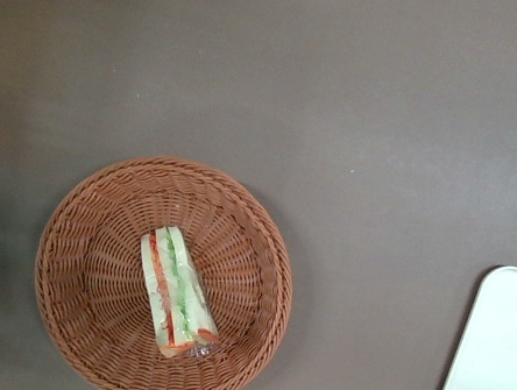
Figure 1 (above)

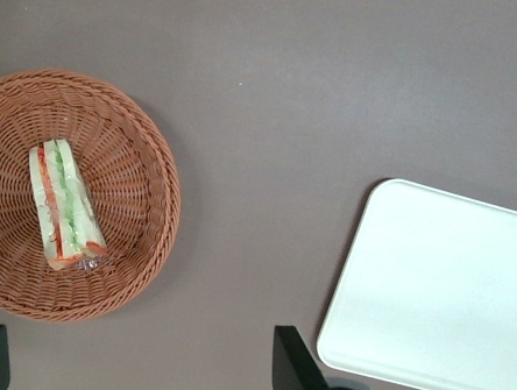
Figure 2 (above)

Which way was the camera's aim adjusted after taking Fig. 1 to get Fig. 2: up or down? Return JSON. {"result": "down"}
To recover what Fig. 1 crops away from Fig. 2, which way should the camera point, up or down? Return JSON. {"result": "down"}
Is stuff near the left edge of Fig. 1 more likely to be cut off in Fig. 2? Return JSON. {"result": "yes"}
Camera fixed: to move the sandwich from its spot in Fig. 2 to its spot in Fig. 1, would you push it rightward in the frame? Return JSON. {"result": "yes"}
